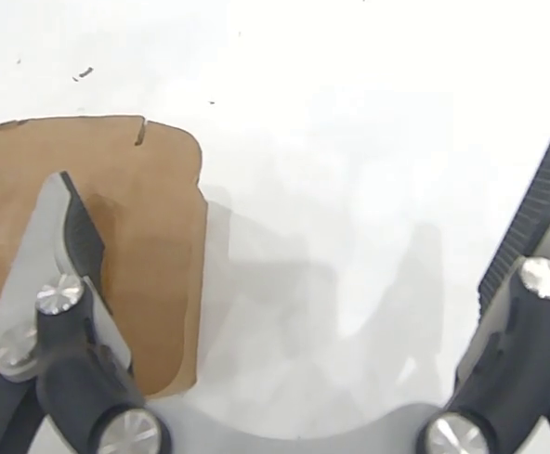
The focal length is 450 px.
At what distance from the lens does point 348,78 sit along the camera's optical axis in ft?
0.763

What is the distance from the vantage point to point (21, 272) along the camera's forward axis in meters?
0.090

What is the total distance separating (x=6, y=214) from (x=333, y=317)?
5.22 inches

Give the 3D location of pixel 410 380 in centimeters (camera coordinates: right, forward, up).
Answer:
(5.7, 19.2, -6.1)

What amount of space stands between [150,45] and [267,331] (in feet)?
0.558

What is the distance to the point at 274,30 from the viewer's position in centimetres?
24.5

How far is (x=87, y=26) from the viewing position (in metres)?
0.254

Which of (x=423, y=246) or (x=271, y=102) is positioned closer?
(x=423, y=246)

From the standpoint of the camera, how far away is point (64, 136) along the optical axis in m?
0.131

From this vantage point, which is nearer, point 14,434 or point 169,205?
point 14,434

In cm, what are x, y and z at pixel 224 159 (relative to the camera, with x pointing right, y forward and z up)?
(-2.2, 22.4, 3.5)

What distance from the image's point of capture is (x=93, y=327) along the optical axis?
0.082m

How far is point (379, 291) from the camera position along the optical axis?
0.202m

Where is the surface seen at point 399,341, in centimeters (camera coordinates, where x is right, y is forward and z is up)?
(5.4, 19.6, -4.6)

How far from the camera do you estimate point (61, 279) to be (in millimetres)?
87

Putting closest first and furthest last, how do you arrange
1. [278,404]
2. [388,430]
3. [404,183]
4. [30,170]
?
[388,430], [30,170], [278,404], [404,183]

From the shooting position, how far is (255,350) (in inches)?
7.84

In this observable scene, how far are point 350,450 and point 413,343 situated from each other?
0.469 feet

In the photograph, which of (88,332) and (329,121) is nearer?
(88,332)

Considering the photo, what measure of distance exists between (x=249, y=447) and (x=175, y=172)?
8.7 centimetres

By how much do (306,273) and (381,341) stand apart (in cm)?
4.1

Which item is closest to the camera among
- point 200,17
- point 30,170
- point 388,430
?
point 388,430
